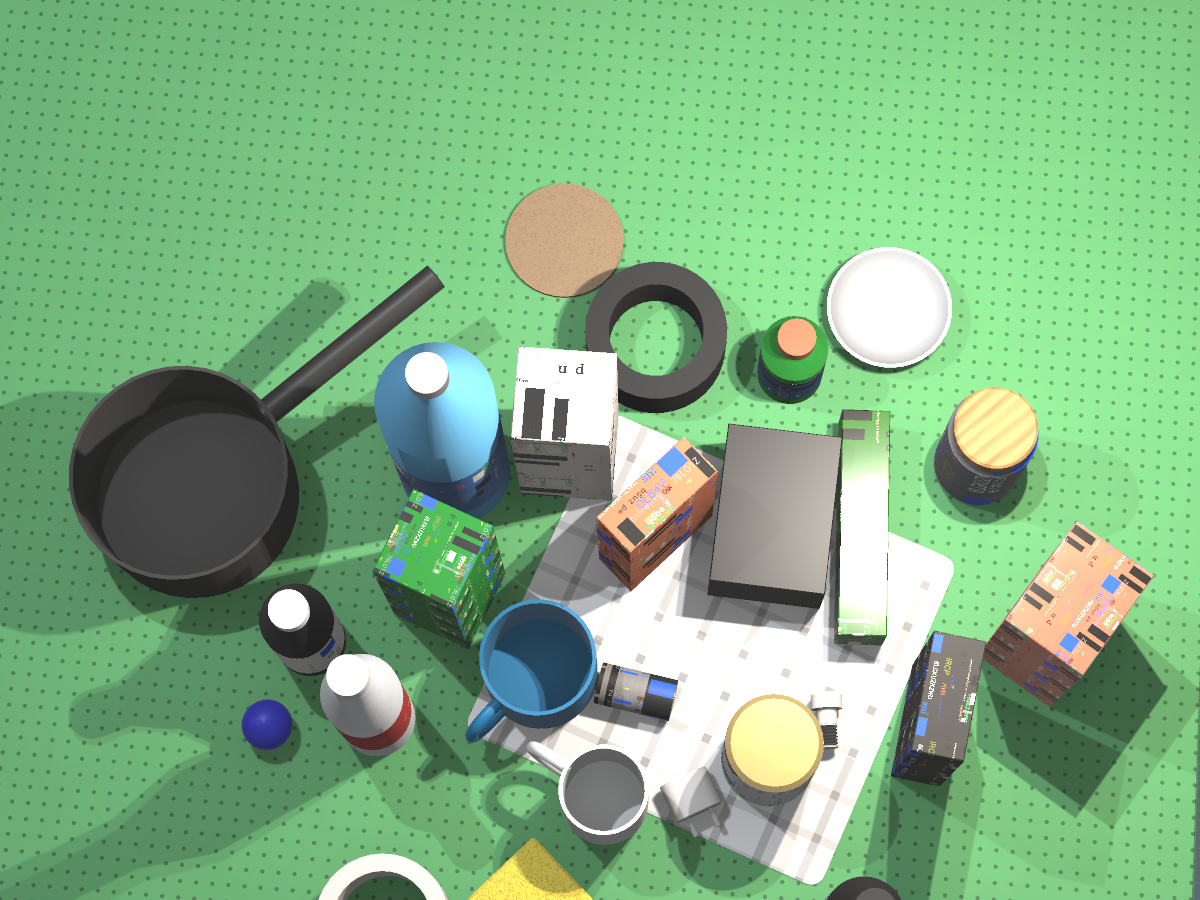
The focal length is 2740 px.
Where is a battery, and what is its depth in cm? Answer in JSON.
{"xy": [635, 691], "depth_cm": 213.6}
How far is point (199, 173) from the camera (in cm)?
227.5
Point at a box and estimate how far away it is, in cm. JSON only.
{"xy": [775, 516], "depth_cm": 213.3}
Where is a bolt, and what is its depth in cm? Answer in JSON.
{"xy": [827, 715], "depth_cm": 214.3}
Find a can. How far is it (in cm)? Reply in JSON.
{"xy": [771, 749], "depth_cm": 204.7}
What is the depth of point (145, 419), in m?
2.223
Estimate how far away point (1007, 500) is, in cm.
220.1
